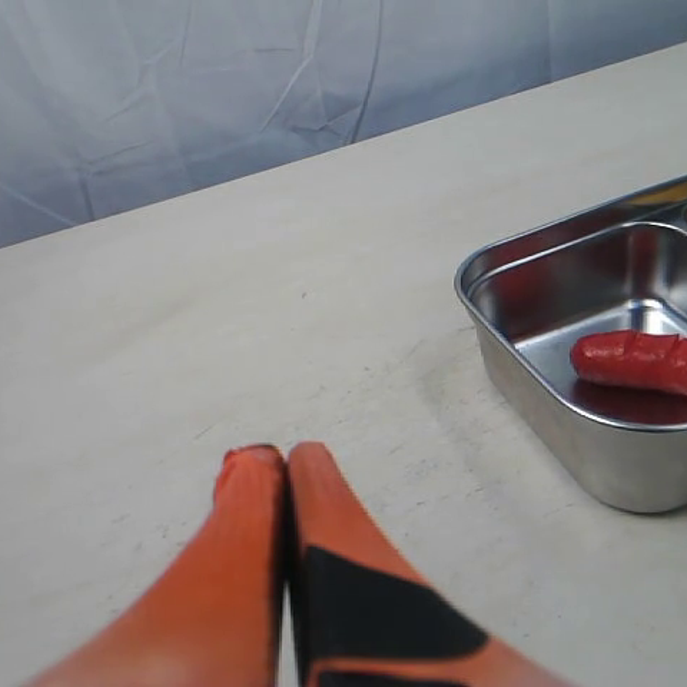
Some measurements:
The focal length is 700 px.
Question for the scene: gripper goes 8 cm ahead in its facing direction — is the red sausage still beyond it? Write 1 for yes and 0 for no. 1
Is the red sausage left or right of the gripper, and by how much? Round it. It comes to 18 cm right.
